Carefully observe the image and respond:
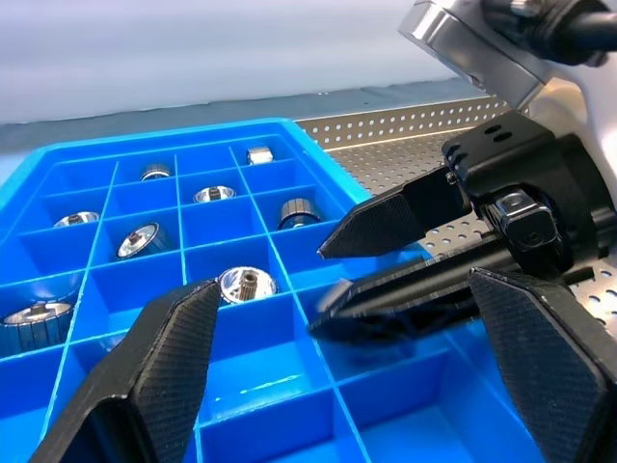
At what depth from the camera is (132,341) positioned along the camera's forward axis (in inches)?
2.72

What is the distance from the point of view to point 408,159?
43.5cm

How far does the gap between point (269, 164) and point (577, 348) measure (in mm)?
266

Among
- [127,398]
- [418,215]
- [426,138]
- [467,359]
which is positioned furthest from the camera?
[426,138]

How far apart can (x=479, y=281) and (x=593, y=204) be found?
47 millimetres

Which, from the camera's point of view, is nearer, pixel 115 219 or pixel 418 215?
pixel 418 215

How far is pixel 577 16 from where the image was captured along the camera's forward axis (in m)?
0.084

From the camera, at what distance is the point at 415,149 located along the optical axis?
1.512ft

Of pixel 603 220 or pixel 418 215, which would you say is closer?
pixel 603 220

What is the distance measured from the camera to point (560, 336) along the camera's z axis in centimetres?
6.6

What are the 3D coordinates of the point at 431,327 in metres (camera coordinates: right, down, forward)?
(0.041, 0.031, 0.131)

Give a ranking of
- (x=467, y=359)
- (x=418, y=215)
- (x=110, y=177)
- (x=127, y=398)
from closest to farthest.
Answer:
(x=127, y=398)
(x=467, y=359)
(x=418, y=215)
(x=110, y=177)

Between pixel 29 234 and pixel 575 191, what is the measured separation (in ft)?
0.904

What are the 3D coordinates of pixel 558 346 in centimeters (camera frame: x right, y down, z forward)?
(4.4, 2.0, 6.7)

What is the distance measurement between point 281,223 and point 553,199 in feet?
0.557

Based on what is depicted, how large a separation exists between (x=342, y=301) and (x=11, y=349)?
162mm

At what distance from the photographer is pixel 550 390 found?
0.227 feet

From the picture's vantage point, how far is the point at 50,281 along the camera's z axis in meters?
0.197

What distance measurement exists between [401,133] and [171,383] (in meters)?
0.479

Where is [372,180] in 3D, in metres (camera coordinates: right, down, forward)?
(0.062, -0.056, 0.386)

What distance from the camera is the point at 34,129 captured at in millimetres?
556

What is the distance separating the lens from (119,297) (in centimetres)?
21.5

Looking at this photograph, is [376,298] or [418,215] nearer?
[376,298]
